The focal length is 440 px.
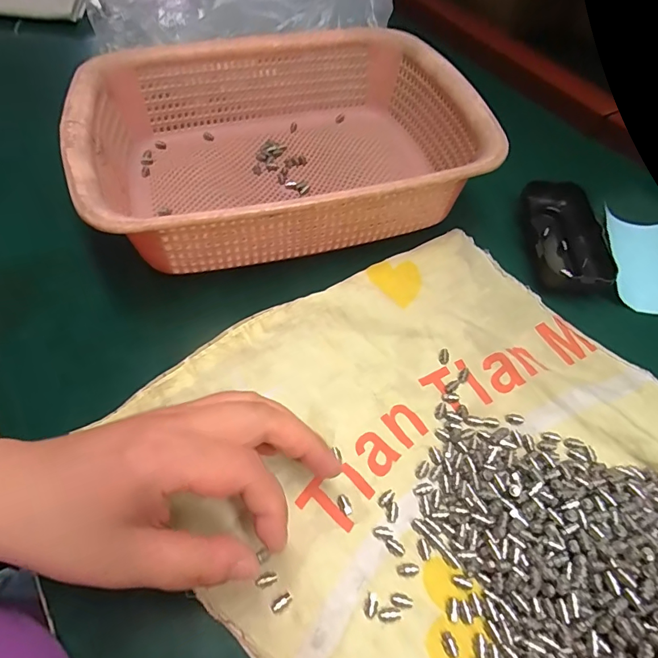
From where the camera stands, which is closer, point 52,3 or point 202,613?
point 202,613

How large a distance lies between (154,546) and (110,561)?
0.053 feet

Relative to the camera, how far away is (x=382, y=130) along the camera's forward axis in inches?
16.99

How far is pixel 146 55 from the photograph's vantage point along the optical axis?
36.3 centimetres

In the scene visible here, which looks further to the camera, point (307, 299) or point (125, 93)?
point (125, 93)

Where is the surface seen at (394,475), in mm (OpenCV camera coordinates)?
(37, 84, 252)

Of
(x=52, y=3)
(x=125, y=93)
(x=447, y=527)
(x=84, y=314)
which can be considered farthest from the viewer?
(x=52, y=3)

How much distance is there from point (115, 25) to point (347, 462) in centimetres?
54.5

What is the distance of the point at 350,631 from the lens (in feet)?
0.689

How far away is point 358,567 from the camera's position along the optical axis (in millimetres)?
225

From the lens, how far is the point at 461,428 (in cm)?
26.8

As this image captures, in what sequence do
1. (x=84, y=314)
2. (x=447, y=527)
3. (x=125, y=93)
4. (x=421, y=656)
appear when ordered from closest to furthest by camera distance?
(x=421, y=656), (x=447, y=527), (x=84, y=314), (x=125, y=93)

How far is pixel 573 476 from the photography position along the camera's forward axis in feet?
0.818

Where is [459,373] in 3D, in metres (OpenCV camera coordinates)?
(0.086, 0.029, 0.291)

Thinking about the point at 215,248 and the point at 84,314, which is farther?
the point at 84,314

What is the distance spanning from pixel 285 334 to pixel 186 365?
2.58 inches

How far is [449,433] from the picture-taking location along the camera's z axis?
0.869 feet

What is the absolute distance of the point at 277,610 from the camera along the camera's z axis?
8.35 inches

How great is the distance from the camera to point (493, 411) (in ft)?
0.918

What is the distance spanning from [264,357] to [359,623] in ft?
0.507

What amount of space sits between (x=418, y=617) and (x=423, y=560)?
0.025m

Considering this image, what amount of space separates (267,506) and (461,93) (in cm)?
33.0

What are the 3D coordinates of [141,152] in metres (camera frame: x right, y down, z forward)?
(-0.162, -0.153, 0.384)
